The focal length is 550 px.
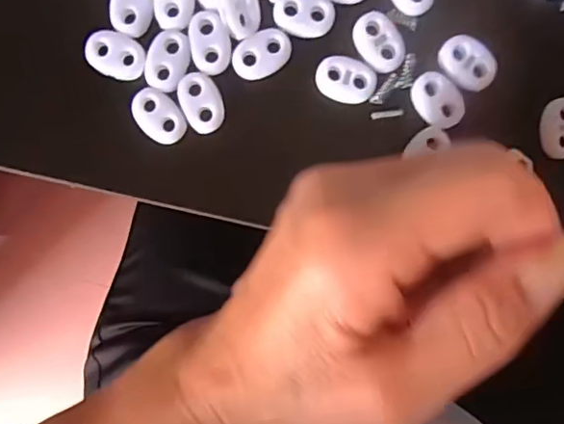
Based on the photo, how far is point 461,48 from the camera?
225 millimetres

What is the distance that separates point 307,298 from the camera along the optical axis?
0.142m

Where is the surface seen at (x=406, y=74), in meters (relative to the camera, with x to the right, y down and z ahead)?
(0.047, -0.051, 0.227)

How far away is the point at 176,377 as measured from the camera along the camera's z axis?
0.579 ft

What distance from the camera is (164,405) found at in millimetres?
174

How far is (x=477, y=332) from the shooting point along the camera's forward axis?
0.135 m

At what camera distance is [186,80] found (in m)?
0.220

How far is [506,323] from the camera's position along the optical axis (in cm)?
13.6

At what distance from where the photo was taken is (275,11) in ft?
0.731

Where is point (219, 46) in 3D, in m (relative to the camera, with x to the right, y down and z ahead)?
(-0.024, -0.060, 0.221)

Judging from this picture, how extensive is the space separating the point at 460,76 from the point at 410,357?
0.129 meters

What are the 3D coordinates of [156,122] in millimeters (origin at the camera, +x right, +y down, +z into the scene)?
(-49, -33, 220)

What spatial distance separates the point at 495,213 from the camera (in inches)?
5.44
